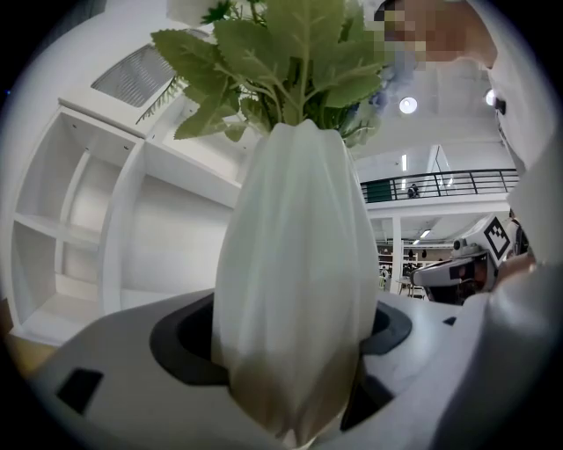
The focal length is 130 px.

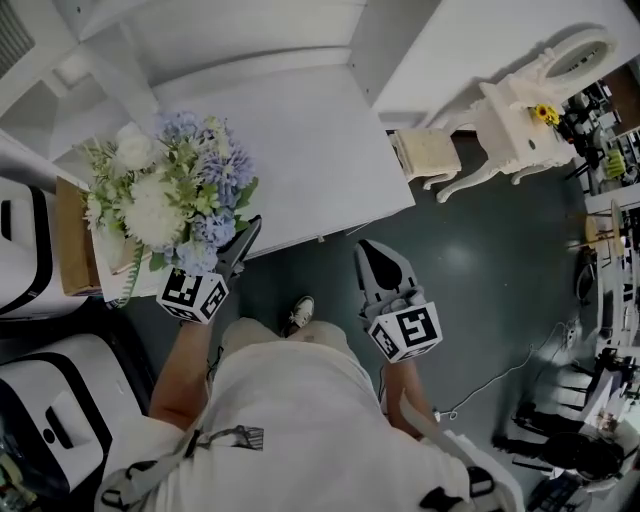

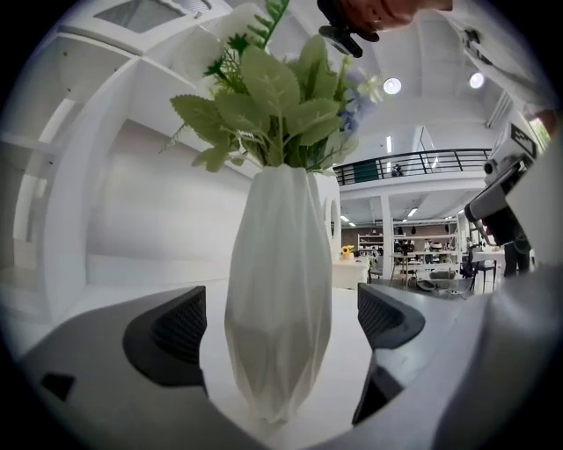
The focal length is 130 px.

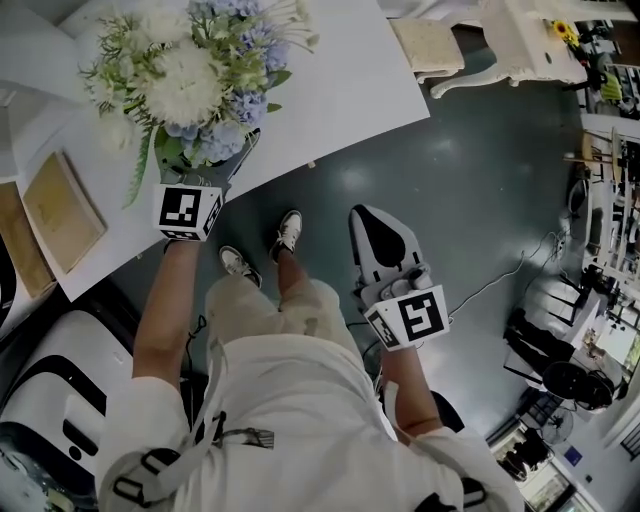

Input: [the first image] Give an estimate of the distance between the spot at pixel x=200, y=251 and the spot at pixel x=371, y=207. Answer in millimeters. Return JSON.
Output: {"result_mm": 3907}
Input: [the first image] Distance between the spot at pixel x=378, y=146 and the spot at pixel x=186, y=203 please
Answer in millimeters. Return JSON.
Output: {"result_mm": 4400}
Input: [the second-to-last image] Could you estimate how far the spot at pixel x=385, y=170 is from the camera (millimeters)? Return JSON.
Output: {"result_mm": 3125}
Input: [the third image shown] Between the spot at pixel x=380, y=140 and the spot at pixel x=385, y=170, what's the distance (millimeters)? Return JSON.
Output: {"result_mm": 861}
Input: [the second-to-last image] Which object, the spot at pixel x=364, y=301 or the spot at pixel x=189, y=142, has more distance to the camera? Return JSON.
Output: {"result": "spot at pixel x=189, y=142"}
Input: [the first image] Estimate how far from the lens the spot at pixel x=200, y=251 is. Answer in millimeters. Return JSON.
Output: {"result_mm": 534}
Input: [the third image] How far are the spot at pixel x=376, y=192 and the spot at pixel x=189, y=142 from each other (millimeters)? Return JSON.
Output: {"result_mm": 4022}
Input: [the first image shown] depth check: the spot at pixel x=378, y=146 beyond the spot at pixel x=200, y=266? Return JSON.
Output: {"result": true}
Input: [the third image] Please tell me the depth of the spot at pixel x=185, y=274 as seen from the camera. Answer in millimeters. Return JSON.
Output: {"result_mm": 411}
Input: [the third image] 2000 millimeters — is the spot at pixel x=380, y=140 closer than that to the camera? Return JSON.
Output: {"result": false}
